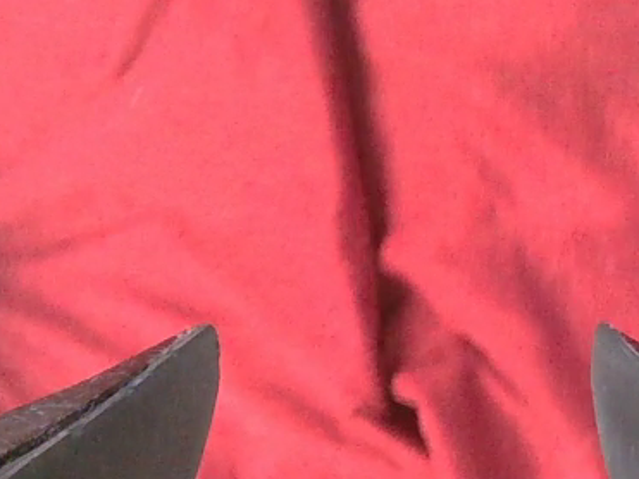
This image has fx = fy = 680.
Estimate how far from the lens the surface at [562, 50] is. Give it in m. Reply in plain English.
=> The estimated depth of the surface at [562, 50] from the camera is 0.197 metres.
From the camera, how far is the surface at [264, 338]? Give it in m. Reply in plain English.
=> Relative to the camera, the surface at [264, 338] sits at a depth of 0.289 metres.
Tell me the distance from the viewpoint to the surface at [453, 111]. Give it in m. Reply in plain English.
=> The surface at [453, 111] lies at roughly 0.221 metres from the camera.
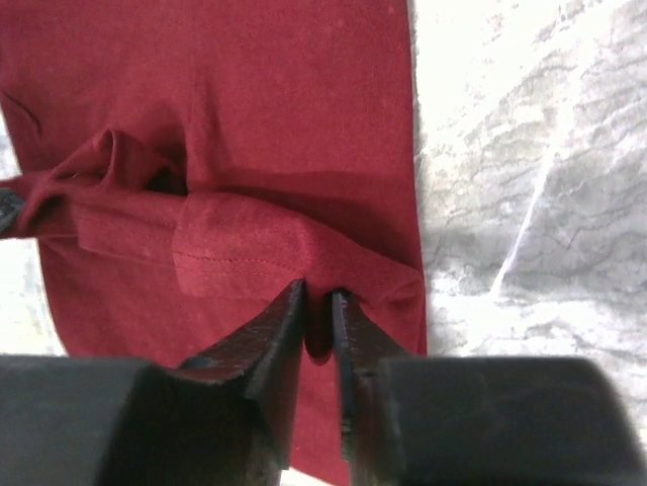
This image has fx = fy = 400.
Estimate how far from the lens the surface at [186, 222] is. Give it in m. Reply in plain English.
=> The estimated depth of the surface at [186, 222] from the camera is 0.168 metres.
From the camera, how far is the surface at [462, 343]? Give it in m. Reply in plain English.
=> Relative to the camera, the surface at [462, 343] sits at a depth of 0.176 metres.
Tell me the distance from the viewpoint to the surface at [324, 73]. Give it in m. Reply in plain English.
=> The surface at [324, 73] lies at roughly 0.154 metres from the camera.
